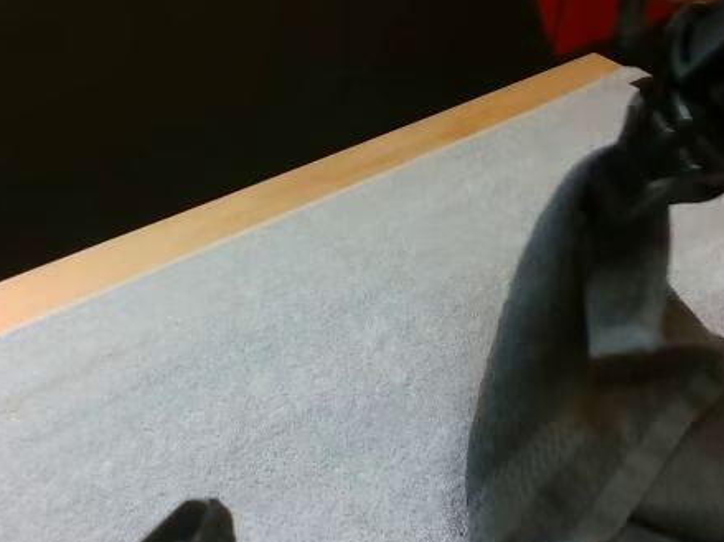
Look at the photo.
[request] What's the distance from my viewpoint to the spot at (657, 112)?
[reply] 374 millimetres
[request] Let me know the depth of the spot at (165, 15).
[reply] 904 millimetres
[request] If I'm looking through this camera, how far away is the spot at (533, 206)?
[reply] 683 millimetres
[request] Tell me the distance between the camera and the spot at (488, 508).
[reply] 464 millimetres
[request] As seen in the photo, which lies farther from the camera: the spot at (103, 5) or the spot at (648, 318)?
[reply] The spot at (103, 5)
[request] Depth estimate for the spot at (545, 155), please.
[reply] 733 millimetres
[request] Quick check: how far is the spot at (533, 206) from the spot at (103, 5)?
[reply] 419 millimetres
